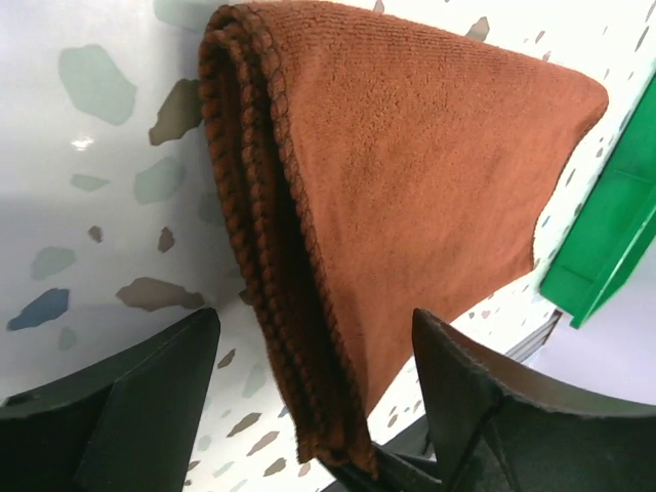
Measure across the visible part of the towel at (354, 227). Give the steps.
True size ~ 13.9 cm
Endpoints: (294, 419), (419, 24)
Size in pixels = sqrt((419 - 294)**2 + (419 - 24)**2) = 414 px
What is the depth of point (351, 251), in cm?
16.4
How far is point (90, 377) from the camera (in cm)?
8.3
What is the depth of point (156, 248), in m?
0.122
